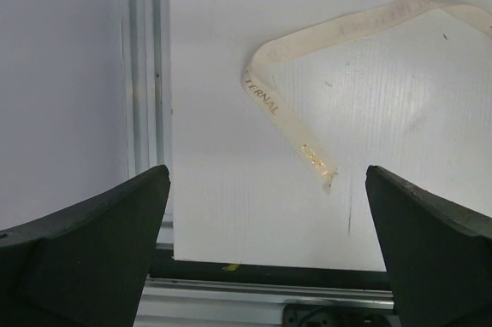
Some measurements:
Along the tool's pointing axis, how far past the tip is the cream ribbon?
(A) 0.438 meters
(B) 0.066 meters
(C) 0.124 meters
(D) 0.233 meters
D
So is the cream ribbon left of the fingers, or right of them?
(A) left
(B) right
B
